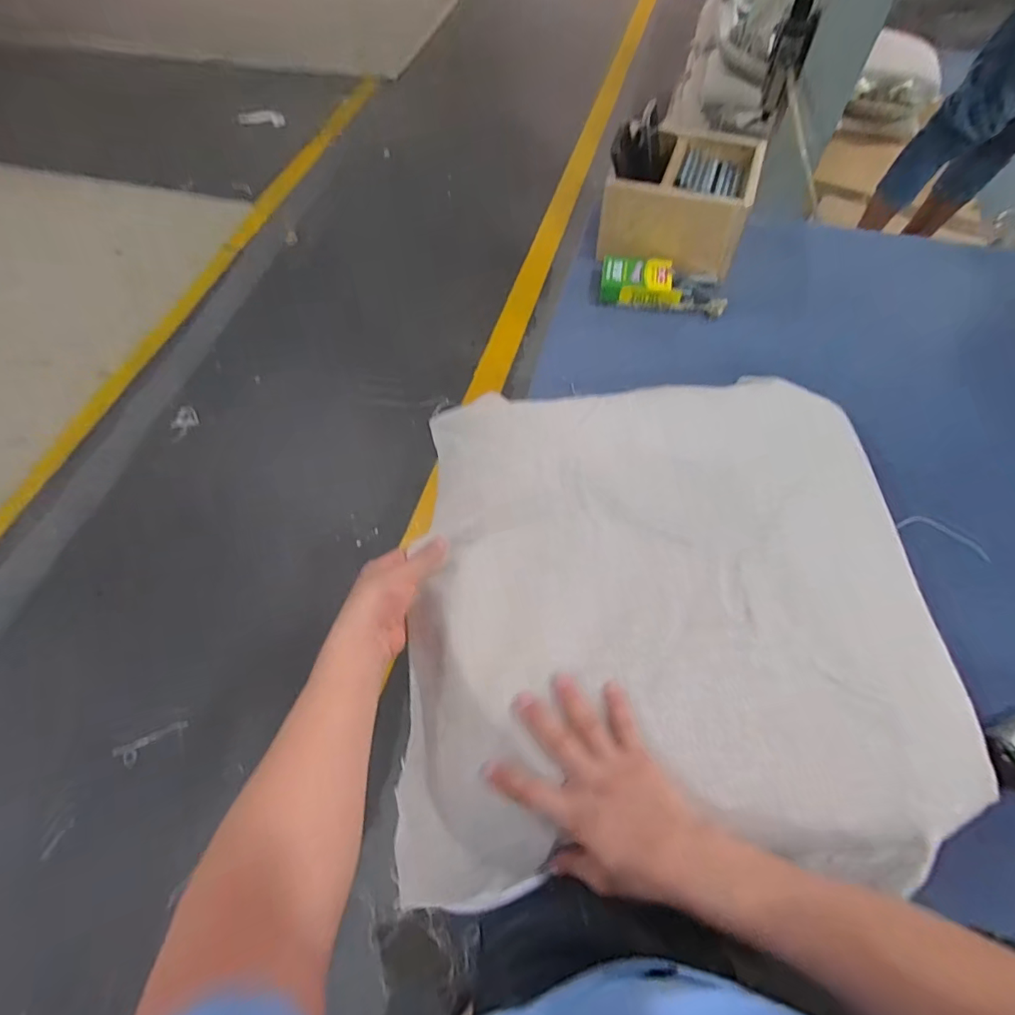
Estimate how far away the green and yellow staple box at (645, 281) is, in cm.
83.0
